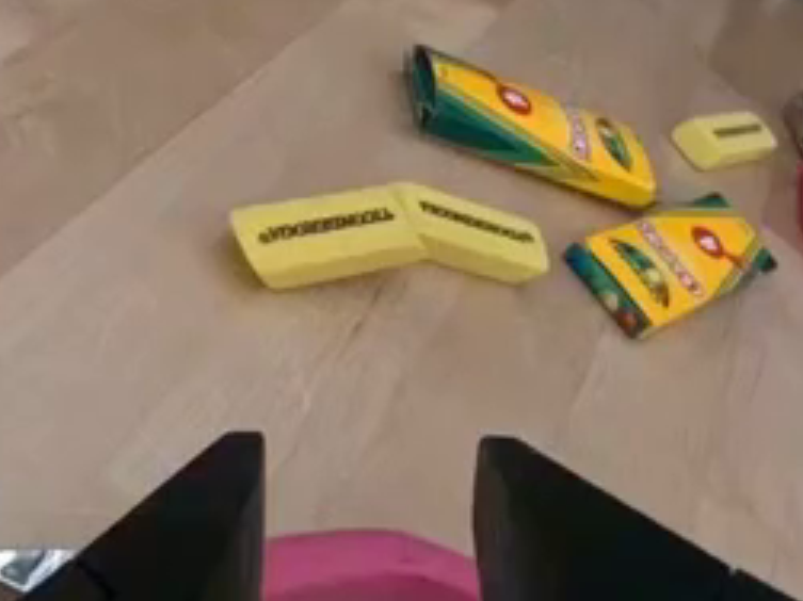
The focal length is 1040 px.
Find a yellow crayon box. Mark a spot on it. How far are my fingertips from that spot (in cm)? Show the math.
Where the fingertips would meet: pixel (364, 479), depth ≈ 11.0 cm
Yellow crayon box: pixel (660, 266), depth ≈ 35.7 cm
Forward = object depth - fingertip depth = 35.7 - 11.0 = 24.7 cm
Right of the fingertips ≈ 12.5 cm
Down from the fingertips ≈ -3.0 cm
Total distance = √(forward² + right² + down²) = √(24.7² + 12.5² + (-3.0)²) = 27.8 cm
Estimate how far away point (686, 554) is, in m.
0.077
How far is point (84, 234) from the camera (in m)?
0.263
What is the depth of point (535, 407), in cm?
30.0
